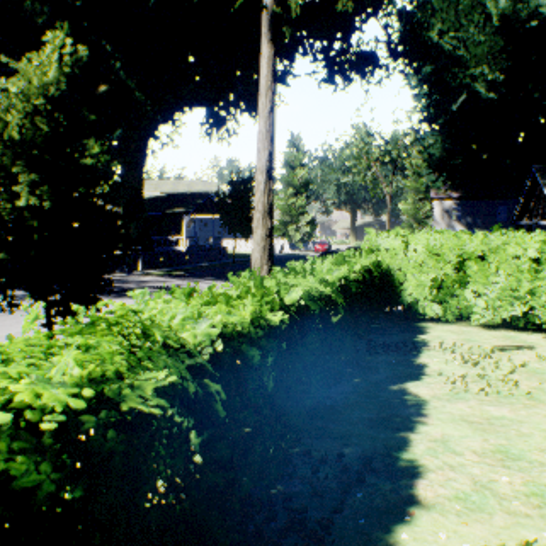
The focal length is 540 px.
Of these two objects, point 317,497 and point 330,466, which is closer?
point 317,497

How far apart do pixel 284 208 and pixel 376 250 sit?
58.9 metres

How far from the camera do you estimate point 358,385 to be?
33.3 ft

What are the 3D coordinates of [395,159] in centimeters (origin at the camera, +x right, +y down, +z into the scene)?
(1423, -1287, 6230)

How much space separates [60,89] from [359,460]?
617 cm

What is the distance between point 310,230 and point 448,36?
3697 centimetres

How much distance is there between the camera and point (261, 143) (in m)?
18.5

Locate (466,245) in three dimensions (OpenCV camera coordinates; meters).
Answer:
(5.90, -0.79, 16.10)

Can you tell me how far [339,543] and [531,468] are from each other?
9.92 ft

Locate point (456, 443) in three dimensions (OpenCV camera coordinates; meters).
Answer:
(2.58, 2.38, 7.27)

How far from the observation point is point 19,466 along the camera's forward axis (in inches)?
81.0

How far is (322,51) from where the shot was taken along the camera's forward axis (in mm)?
42398

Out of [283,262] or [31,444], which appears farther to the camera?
[283,262]

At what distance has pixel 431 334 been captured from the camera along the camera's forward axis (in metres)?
15.4

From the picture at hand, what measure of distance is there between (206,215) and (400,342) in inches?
1979

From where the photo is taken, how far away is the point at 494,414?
27.7ft

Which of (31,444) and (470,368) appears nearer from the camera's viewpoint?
(31,444)

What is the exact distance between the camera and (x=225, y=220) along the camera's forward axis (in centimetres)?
4553

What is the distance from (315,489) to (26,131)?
5.35m

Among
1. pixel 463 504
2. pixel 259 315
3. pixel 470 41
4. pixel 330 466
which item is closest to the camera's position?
pixel 259 315

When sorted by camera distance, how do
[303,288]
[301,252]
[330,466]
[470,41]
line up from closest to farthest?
[330,466]
[303,288]
[470,41]
[301,252]

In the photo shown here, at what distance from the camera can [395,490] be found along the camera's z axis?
5911 mm

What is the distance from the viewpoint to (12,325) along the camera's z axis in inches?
646
